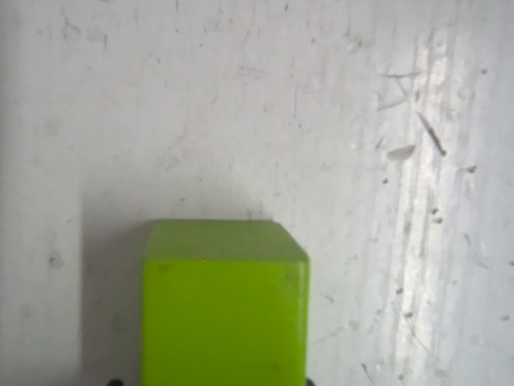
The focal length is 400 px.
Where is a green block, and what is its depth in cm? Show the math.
Pixel: (224, 273)
Edges: (142, 376), (305, 379)
Apparent span = sqrt((305 - 142)^2 + (379 - 376)^2) = 163 px
Actual span ≈ 2.9 cm
Depth = focal length * actual span / apparent span = 400 * 2.9 / 163 = 7.1 cm
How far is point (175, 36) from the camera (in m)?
0.10
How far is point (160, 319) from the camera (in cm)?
7.0
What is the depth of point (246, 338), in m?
0.07
